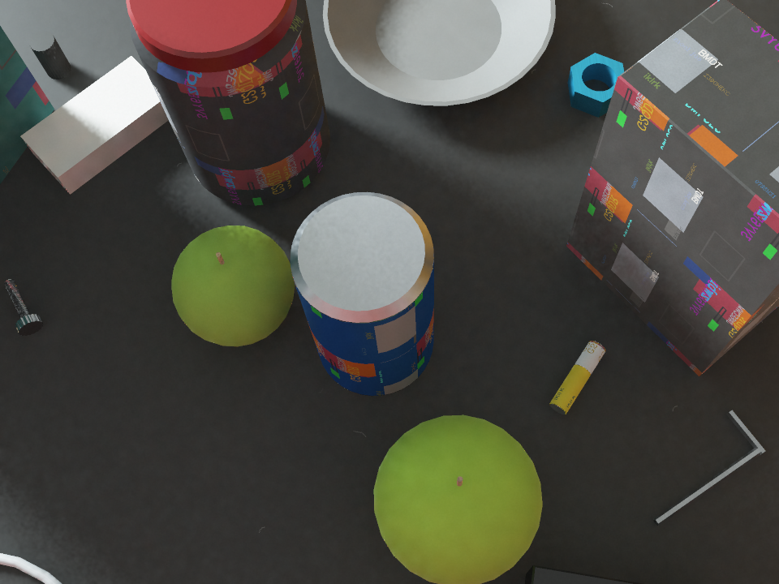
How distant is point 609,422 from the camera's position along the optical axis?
517mm

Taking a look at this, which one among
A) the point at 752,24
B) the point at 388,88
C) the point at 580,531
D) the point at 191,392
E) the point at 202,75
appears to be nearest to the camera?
the point at 752,24

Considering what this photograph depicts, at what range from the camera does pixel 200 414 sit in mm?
528

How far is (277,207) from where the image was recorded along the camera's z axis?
57.7 cm

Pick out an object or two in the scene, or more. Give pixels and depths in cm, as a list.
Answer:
- nut (593,71): 59.6 cm
- battery (577,377): 51.6 cm

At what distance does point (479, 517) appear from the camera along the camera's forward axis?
427 mm

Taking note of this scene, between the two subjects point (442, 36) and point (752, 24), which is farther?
point (442, 36)

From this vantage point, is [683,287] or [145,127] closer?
[683,287]

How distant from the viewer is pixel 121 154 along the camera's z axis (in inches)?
23.42

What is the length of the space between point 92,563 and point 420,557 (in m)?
0.18

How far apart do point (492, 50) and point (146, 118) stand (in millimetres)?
225

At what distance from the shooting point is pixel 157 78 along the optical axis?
470mm

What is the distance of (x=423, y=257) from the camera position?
0.43 meters

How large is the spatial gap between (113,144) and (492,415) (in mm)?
285

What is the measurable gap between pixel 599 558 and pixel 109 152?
374 mm

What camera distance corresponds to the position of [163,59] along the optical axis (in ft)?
1.49

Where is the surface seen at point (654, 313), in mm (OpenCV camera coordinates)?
(146, 12, 519)

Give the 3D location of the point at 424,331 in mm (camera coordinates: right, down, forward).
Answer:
(18, 20, 474)
